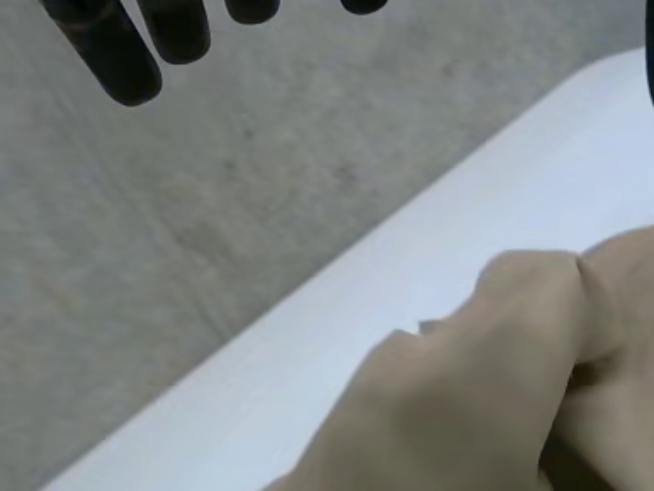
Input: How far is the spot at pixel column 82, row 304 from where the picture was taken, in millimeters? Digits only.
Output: 633
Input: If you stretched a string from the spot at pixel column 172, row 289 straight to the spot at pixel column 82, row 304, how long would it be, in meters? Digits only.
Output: 0.083
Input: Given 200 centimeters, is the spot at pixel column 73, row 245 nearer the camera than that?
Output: Yep.
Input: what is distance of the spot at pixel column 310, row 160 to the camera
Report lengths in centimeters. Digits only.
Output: 73.8
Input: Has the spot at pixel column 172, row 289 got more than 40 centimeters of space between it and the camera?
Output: Yep.
